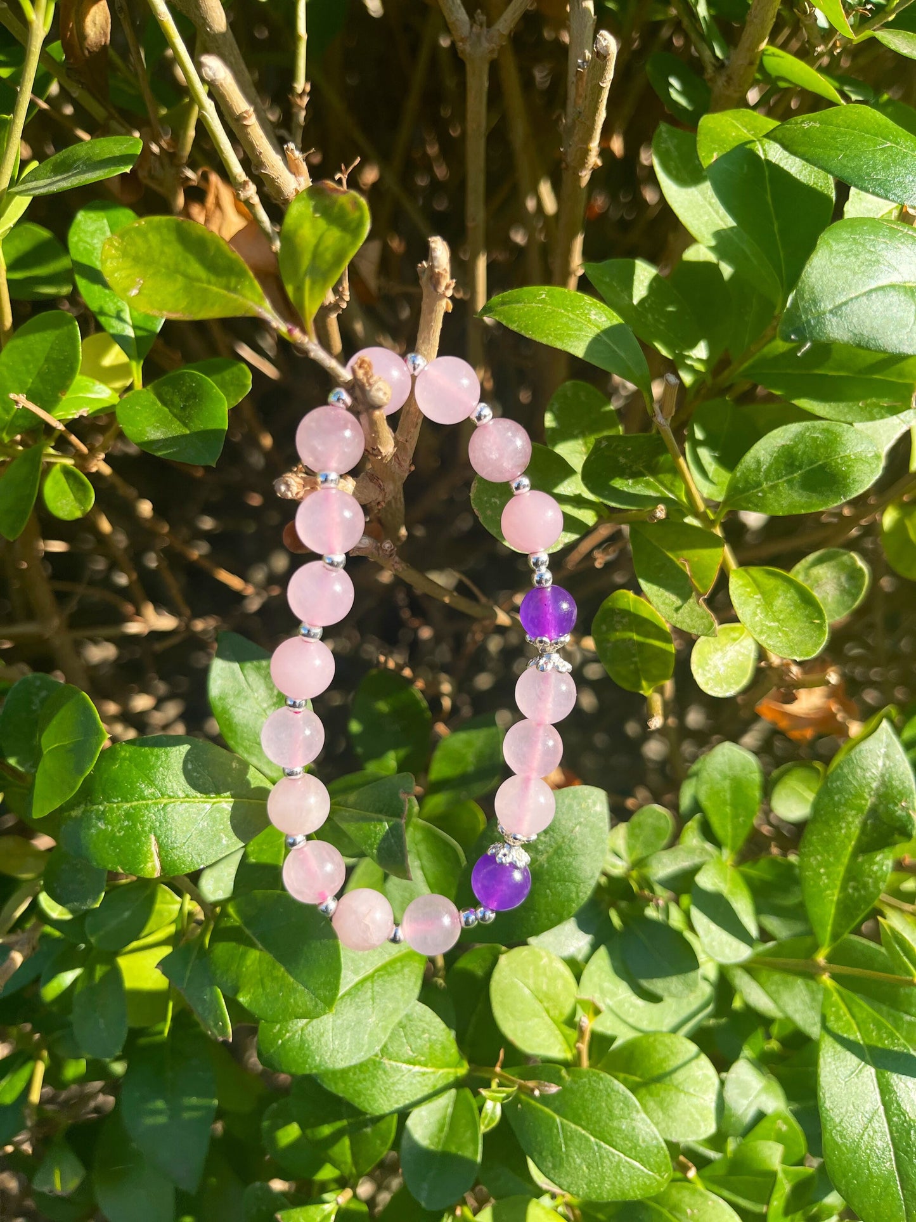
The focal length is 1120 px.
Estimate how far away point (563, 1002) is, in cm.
15.5
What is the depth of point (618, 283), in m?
0.147
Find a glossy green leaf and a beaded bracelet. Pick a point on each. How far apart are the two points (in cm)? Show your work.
Glossy green leaf: pixel (164, 808), depth ≈ 14.0 cm
Beaded bracelet: pixel (316, 661), depth ≈ 14.9 cm
Difference across the image ≈ 2.5 cm
Depth difference = 14.9 − 14.0 = 0.9 cm
Total distance = √(difference across the image² + depth difference²) = √(2.5² + 0.9²) = 2.7 cm
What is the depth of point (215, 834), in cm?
14.3
